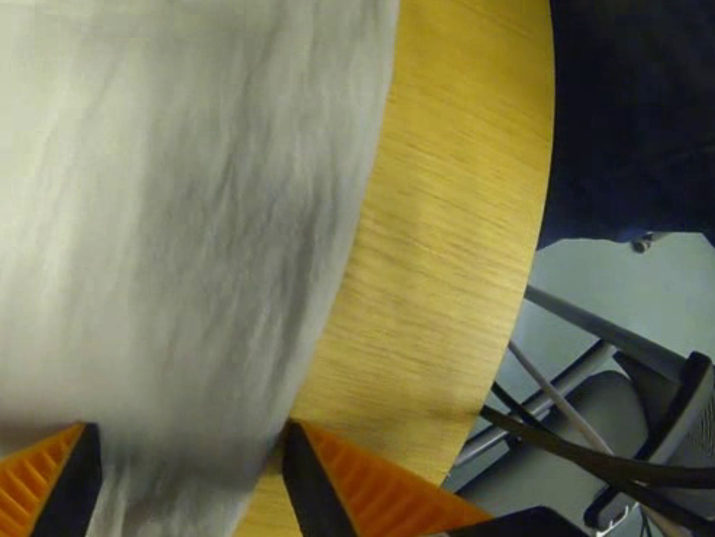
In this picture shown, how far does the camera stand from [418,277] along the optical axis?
0.542 feet

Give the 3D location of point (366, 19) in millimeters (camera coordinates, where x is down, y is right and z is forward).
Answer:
(-102, 11, 150)

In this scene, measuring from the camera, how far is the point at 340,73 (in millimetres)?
147

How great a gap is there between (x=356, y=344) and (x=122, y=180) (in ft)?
0.325

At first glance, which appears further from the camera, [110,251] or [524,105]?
[524,105]

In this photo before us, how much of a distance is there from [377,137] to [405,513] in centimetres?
12.8

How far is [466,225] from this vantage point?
0.559 feet

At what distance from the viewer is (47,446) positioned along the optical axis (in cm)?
10.4

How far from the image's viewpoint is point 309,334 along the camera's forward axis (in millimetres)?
152

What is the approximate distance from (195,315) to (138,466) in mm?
66

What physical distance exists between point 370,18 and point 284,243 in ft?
0.329

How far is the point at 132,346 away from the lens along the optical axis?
129 millimetres

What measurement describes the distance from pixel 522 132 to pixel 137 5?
0.515 feet

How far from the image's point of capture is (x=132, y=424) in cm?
13.2

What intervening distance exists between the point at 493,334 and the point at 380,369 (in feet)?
0.162

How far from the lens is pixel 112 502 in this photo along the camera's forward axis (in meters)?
0.131

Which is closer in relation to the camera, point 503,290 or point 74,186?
point 74,186

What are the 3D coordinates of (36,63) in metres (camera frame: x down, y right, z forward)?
(-0.080, -0.101, 0.112)

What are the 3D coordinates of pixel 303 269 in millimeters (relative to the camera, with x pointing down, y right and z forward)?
(0, -17, 149)

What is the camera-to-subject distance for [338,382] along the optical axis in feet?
0.520
